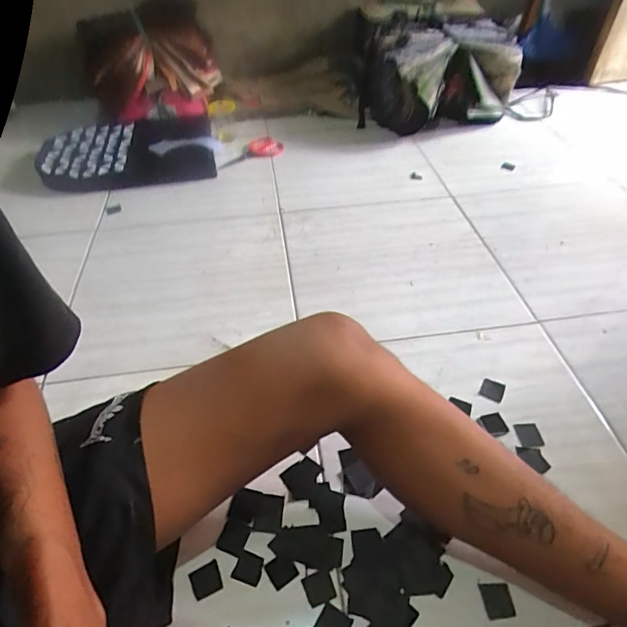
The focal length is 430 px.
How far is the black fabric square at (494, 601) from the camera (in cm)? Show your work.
Edges: (491, 582), (502, 619)
Actual size ≈ 4.1 cm
Size in pixels = √((502 - 491)² + (619 - 582)²) = 39 px
Depth = focal length · actual size / size in pixels = 430 · 4.1 / 39 = 45.2 cm
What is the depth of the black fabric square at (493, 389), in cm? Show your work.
Edges: (480, 386), (504, 395)
Actual size ≈ 3.8 cm
Size in pixels = √((504 - 480)² + (395 - 386)²) = 26 px
Depth = focal length · actual size / size in pixels = 430 · 3.8 / 26 = 62.8 cm
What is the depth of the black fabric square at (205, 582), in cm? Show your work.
Edges: (191, 588), (220, 573)
Actual size ≈ 3.6 cm
Size in pixels = √((220 - 191)² + (588 - 573)²) = 33 px
Depth = focal length · actual size / size in pixels = 430 · 3.6 / 33 = 46.9 cm
